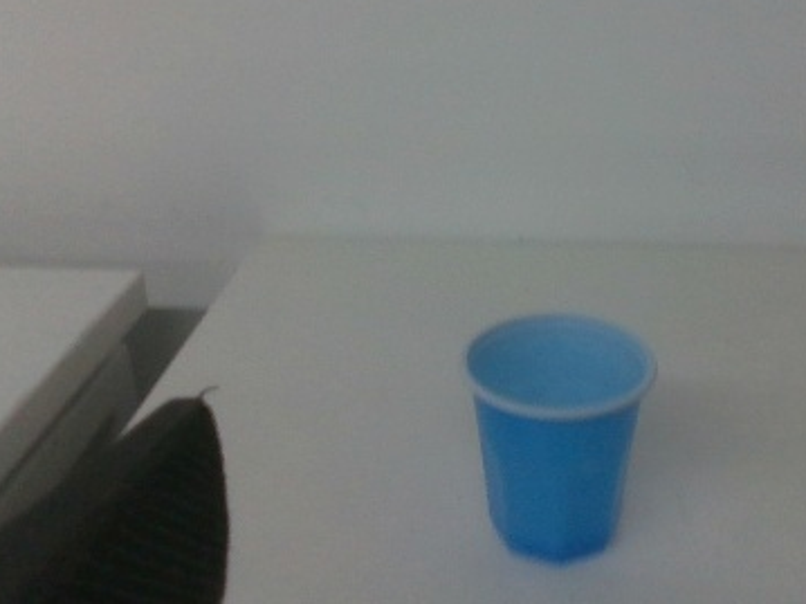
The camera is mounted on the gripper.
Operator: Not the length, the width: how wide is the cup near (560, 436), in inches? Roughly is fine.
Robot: 2 inches
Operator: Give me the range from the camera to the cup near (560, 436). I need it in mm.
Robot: 352 millimetres
